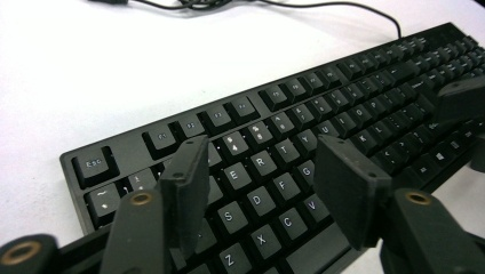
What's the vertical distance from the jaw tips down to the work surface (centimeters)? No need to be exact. The tool tip's height over the work surface is 6 cm.
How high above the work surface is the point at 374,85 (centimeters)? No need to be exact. The point at 374,85 is 2 cm above the work surface.
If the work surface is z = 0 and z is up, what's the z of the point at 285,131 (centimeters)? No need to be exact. Relative to the work surface, the height of the point at 285,131 is 2 cm.
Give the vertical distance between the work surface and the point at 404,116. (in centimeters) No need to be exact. The point at 404,116 is 2 cm above the work surface.
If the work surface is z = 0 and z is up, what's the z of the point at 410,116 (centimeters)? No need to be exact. Relative to the work surface, the height of the point at 410,116 is 2 cm.
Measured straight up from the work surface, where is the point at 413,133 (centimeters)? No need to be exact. Relative to the work surface, the height of the point at 413,133 is 2 cm.
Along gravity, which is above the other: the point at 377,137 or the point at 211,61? Of the point at 377,137 and the point at 211,61, the point at 377,137 is higher.
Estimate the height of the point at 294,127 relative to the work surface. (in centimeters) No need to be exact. Measured up from the work surface, the point at 294,127 is at 2 cm.
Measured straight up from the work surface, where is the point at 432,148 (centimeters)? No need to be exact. The point at 432,148 is 2 cm above the work surface.
